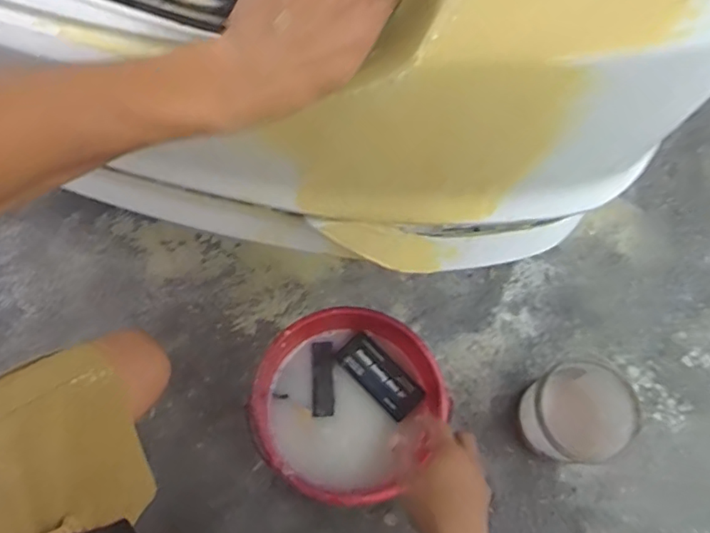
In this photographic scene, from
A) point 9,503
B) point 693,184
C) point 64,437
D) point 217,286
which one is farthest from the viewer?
point 693,184

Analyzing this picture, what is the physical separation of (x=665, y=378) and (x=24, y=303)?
1.220 metres

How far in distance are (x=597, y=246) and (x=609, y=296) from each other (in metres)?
0.112

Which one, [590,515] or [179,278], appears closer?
[590,515]

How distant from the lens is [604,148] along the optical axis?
0.548m

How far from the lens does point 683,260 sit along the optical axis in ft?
3.930

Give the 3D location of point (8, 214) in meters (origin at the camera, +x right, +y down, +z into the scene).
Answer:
(-0.698, -0.104, 1.154)

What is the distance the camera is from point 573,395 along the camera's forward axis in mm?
984

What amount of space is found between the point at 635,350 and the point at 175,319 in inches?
34.57

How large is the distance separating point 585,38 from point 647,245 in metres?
0.911

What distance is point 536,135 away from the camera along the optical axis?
46.9cm

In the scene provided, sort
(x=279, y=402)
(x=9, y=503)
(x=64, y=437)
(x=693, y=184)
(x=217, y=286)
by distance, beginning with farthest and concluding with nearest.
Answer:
(x=693, y=184)
(x=217, y=286)
(x=279, y=402)
(x=64, y=437)
(x=9, y=503)

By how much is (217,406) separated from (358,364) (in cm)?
32.1

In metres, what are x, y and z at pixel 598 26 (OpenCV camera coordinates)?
(0.158, -0.156, 0.373)

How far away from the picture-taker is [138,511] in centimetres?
63.8

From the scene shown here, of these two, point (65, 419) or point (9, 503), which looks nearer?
point (9, 503)

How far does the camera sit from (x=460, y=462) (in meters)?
0.524

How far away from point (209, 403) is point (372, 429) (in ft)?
1.136

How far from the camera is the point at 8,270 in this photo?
1118mm

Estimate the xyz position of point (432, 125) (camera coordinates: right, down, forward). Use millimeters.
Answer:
(61, -112, 456)

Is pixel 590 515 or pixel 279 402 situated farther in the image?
pixel 590 515

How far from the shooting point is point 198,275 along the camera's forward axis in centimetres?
111.6

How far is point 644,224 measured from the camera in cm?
118.4
